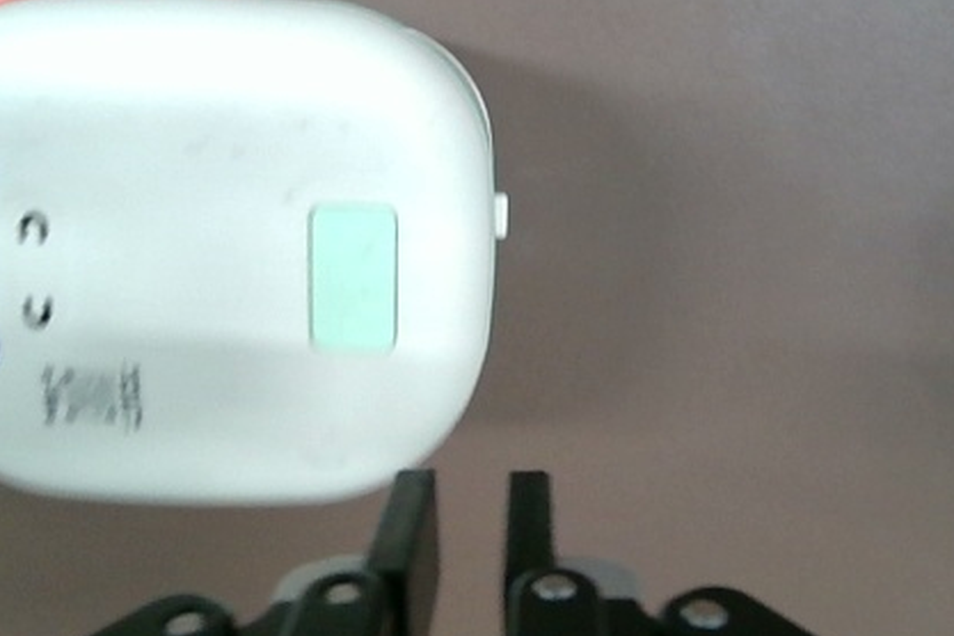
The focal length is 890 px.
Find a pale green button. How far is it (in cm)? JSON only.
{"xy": [351, 236], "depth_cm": 25.7}
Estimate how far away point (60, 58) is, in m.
0.250
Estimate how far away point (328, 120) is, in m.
0.252
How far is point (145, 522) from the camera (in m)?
0.466
